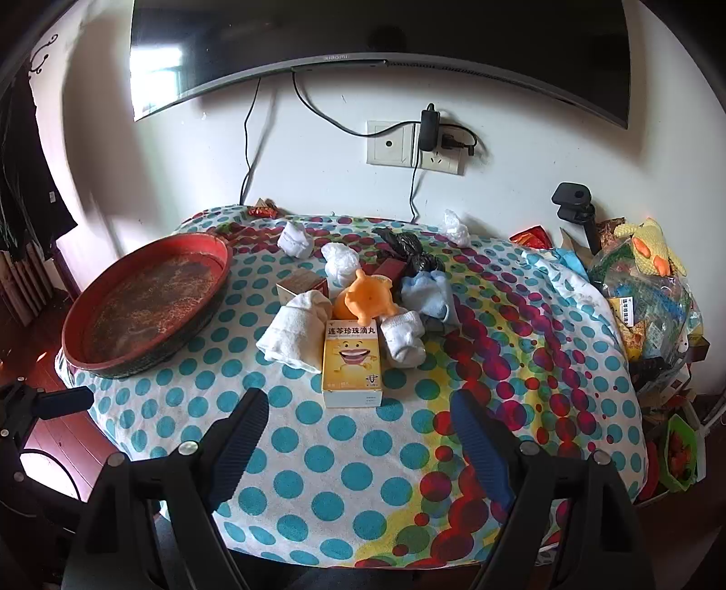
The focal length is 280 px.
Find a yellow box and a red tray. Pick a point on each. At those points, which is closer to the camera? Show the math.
Yellow box: pixel (351, 357), depth ≈ 24.9 cm
Red tray: pixel (157, 296), depth ≈ 36.5 cm
Comparison: 24.9 < 36.5
Answer: yellow box
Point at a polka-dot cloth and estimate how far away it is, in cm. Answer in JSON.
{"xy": [381, 486], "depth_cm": 18.9}
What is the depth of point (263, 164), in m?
0.509
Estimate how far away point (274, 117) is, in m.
0.435
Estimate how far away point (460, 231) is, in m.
0.450
